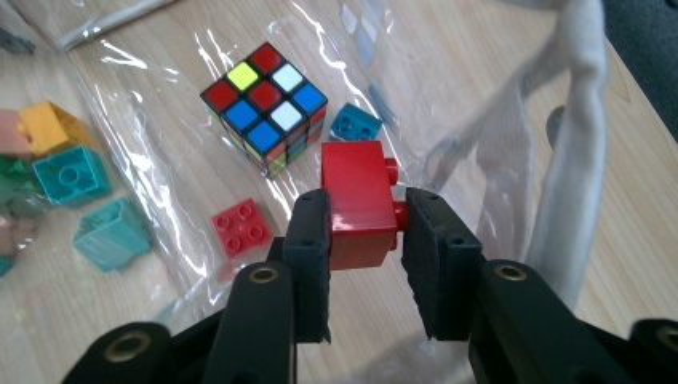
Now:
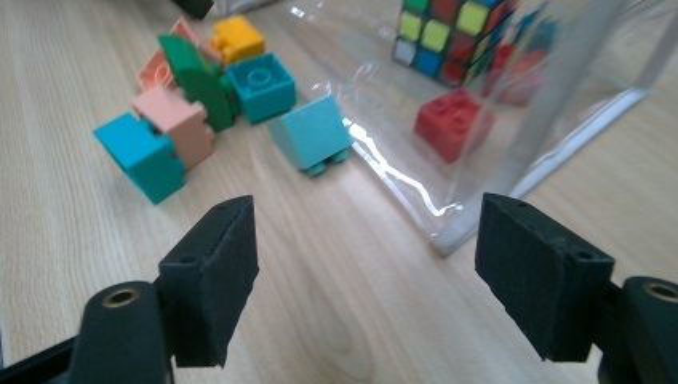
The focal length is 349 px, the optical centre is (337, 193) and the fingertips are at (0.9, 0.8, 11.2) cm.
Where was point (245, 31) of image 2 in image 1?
[52, 124]
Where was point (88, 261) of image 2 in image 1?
out of view
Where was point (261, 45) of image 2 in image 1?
[68, 143]
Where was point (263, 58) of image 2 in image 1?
[72, 153]
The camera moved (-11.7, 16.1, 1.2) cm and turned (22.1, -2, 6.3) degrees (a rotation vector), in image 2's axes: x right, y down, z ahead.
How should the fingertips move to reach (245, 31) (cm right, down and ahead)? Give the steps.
Same point in image 1: (52, 124)
Lens distortion: small
Without the rotation = (52, 124) rotated by (-22.1, 2, -6.3) degrees = (69, 291)
Disparity in y = 291 − 31 = 260 px
Pixels from centre = 291 − 193 = 98 px
Depth = (focal length × move down − pixels from centre × move ahead) ÷ disparity = (349 × 16.1 − 98 × 1.2) ÷ 260 = (5618.9 − 117.6) ÷ 260 = 5501.3 ÷ 260 = 21.2 cm
Right of the camera = (x − centre x) × depth ÷ focal length = (245 − 337) × 21.2 ÷ 349 = -5.6 cm
Down from the camera = (y − centre y) × depth ÷ focal length = (31 − 193) × 21.2 ÷ 349 = -9.8 cm
Offset = (right, down, depth) − fingertips = (-5.6, -9.8, 21.2) − (0.9, 0.8, 11.2) = (-6.5, -10.6, 10.0) cm
Would closing now pinch that exact spot? no
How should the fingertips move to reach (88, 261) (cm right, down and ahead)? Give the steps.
Same point in image 1: out of view, so can't triangulate
Estimated depth ≈ 16.0 cm
Right of the camera ≈ -11.6 cm
Down from the camera ≈ 3.2 cm
Offset = (right, down, depth) − fingertips = (-11.6, 3.2, 16.0) − (0.9, 0.8, 11.2) = (-12.5, 2.4, 4.8) cm
Would closing now pinch that exact spot? no
